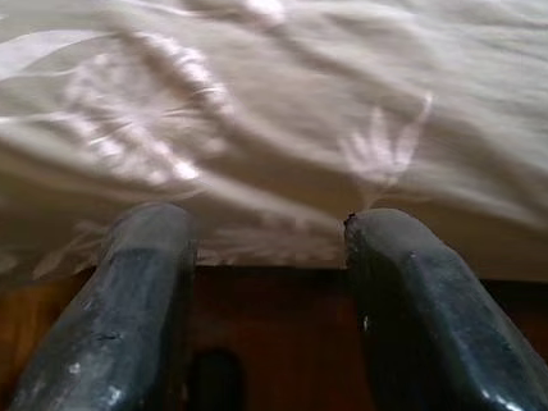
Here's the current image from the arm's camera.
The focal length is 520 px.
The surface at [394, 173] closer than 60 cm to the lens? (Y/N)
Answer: Y
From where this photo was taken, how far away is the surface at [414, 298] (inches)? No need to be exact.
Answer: 3 in
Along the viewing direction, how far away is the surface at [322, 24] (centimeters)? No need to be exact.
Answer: 27 cm
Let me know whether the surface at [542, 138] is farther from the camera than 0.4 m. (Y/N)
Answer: N
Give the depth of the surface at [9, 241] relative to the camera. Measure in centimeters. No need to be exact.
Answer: 31 cm
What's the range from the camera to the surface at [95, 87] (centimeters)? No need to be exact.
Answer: 27 cm
